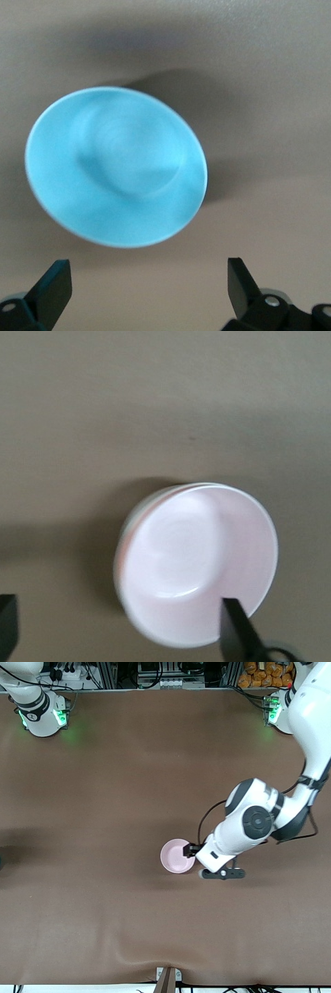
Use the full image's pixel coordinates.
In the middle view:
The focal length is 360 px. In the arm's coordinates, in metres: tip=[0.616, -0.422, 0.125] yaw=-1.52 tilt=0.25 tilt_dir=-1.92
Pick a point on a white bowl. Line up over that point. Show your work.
White bowl: pixel (140, 514)
Where the gripper would land: (93, 538)
Offset right in the picture: about 0.030 m
Offset up in the picture: about 0.025 m
Picture right, in the arm's axes = (cos(yaw), sin(yaw)) = (cos(-1.52), sin(-1.52)) = (0.051, -0.999)
Picture up, in the arm's axes = (-sin(yaw), cos(yaw)) = (0.999, 0.051)
Move = offset right * picture right + offset up * picture up = 0.030 * (0.051, -0.999) + 0.025 * (0.999, 0.051) = (0.027, -0.029) m
New position = tip + move = (0.616, -0.422) + (0.027, -0.029) = (0.643, -0.451) m
Distance to move = sqrt(0.027^2 + (-0.029)^2) = 0.040 m
Lined up before the move (within 0.02 m)? 0.040 >= 0.02, so no
